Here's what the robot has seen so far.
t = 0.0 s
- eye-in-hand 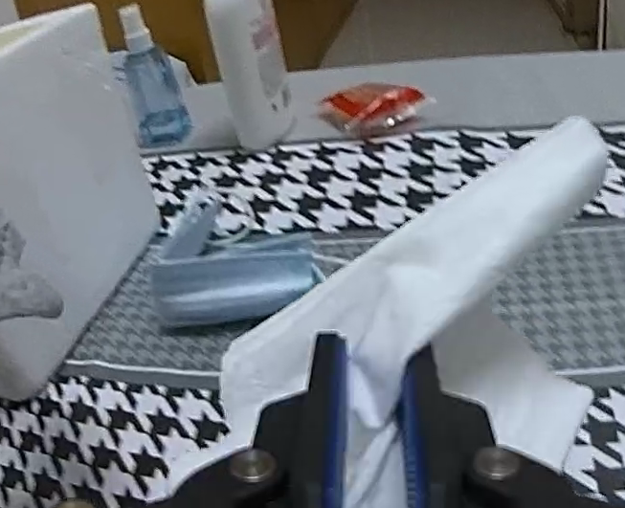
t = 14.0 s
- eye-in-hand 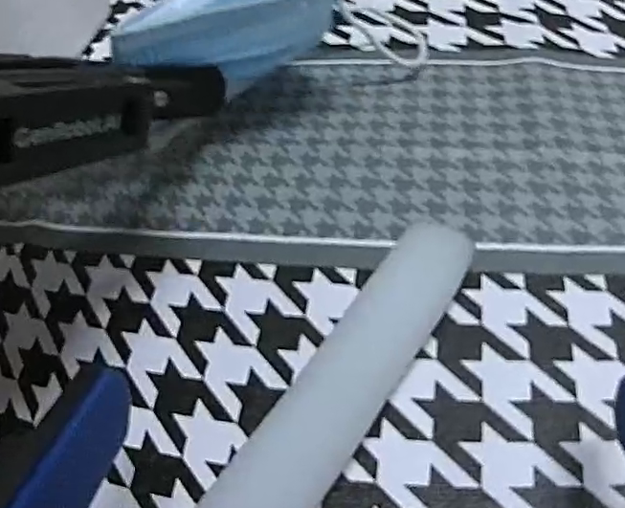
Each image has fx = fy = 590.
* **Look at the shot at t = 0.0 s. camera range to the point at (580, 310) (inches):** 10.5
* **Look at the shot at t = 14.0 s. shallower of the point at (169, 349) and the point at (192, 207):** point at (169, 349)
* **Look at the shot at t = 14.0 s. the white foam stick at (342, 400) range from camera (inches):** 5.3
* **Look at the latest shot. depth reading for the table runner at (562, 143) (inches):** 7.7
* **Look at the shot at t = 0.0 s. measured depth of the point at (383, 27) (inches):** 121.4
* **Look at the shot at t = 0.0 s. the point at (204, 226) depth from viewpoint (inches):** 13.9
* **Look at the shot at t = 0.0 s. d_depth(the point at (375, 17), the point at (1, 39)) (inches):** 115.0
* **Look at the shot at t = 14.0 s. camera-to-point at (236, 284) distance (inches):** 7.0
